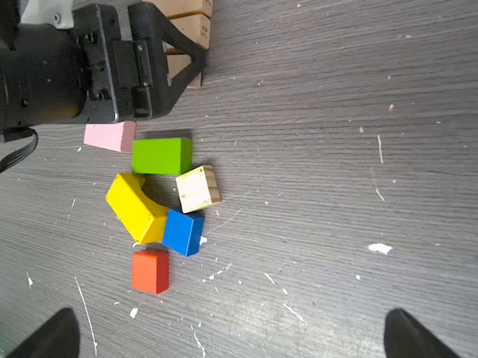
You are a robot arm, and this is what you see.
Question: Determine if the end effector, advanced 4 inches along its pointing direction, would still be short of the green block at (160, 156).
Answer: yep

Question: Of the orange block at (148, 261) and the pink block at (110, 136), which is nearer to your fingertips?
Answer: the orange block

Question: What is the depth value of the blue block at (182, 234)?
Answer: 9.9 inches

Question: Which direction and how far sideways to align the fingertips with the green block at (160, 156)?
Answer: left by 2.4 inches

